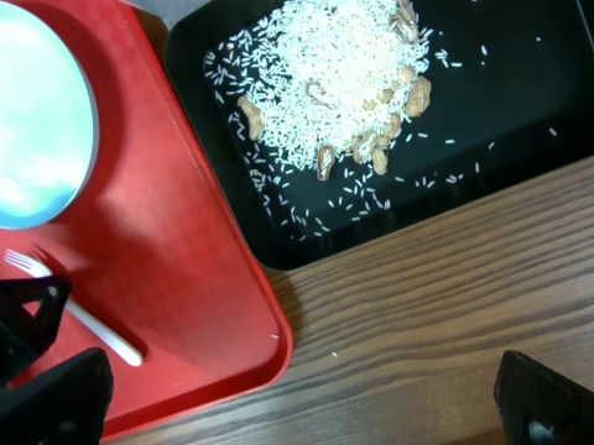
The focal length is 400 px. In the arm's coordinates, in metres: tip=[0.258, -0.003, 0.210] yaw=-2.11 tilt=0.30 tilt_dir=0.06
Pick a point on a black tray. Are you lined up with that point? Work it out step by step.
Black tray: pixel (577, 82)
Going straight down, the gripper lands at: (354, 217)
Gap right in the image ≈ 0.143 m
Gap up in the image ≈ 0.096 m
Image right, in the arm's axes = (cos(yaw), sin(yaw)) = (cos(-2.11), sin(-2.11)) = (-0.513, -0.858)
Image up, in the arm's axes = (-sin(yaw), cos(yaw)) = (0.858, -0.513)
Move = gap right × image right + gap up × image up = 0.143 × (-0.513, -0.858) + 0.096 × (0.858, -0.513) = (0.009, -0.172) m
Target = tip + move = (0.258, -0.003) + (0.009, -0.172) = (0.267, -0.175) m
Distance to move = √(0.009² + (-0.172)²) = 0.172 m
Lined up (within 0.02 m)? 0.172 ≥ 0.02, so no
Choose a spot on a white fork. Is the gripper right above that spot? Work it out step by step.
White fork: pixel (16, 260)
Going straight down, the gripper lands at: (354, 217)
Gap right in the image ≈ -0.319 m
Gap up in the image ≈ -0.053 m
Image right, in the arm's axes = (cos(yaw), sin(yaw)) = (cos(-2.11), sin(-2.11)) = (-0.513, -0.858)
Image up, in the arm's axes = (-sin(yaw), cos(yaw)) = (0.858, -0.513)
Move = gap right × image right + gap up × image up = -0.319 × (-0.513, -0.858) + (-0.053) × (0.858, -0.513) = (0.118, 0.301) m
Target = tip + move = (0.258, -0.003) + (0.118, 0.301) = (0.376, 0.298) m
Distance to move = √(0.118² + 0.301²) = 0.323 m
Lined up (within 0.02 m)? 0.323 ≥ 0.02, so no
